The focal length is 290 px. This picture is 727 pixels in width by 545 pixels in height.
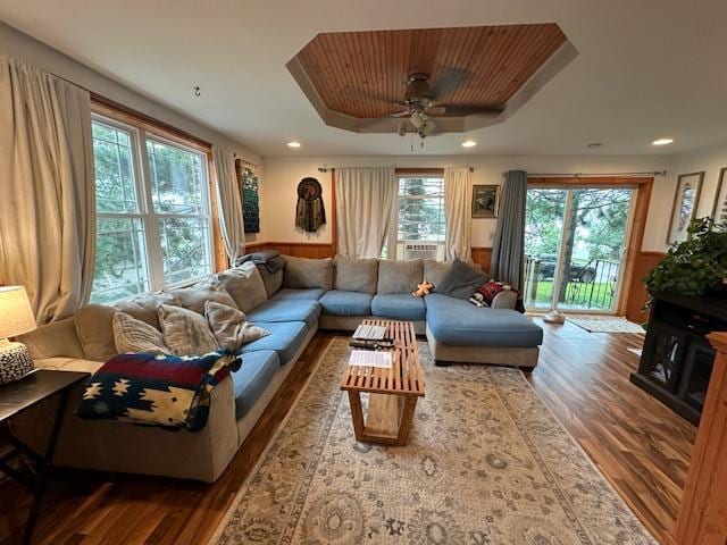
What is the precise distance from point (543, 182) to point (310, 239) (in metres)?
3.45

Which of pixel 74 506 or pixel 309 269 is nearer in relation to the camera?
pixel 74 506

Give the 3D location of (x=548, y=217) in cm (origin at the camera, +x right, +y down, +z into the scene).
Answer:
(267, -80, 422)

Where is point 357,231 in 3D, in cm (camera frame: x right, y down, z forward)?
(-9, -62, 438)

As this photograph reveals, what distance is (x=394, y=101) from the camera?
8.64 feet

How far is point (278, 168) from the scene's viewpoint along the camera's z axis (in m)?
4.42

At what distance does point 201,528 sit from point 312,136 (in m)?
3.32

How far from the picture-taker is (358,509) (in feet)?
4.49

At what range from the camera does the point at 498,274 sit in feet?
13.7

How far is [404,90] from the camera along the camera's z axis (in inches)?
93.8

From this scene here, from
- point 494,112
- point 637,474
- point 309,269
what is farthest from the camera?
point 309,269

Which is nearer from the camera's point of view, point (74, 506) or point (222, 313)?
point (74, 506)

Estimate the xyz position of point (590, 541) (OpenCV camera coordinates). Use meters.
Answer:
(0.97, 1.15, 1.25)

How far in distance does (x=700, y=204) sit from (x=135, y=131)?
5813mm

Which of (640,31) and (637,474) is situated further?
(637,474)

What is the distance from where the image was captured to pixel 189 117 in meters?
2.70

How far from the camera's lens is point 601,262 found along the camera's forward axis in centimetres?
429

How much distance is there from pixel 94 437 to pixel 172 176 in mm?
2182

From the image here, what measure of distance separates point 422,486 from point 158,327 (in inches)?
71.9

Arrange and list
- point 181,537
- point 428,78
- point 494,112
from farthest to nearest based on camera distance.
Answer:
1. point 494,112
2. point 428,78
3. point 181,537

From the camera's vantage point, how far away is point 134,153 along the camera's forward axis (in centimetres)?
230

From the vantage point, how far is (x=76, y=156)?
1.72 m

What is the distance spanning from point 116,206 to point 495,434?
10.2 feet
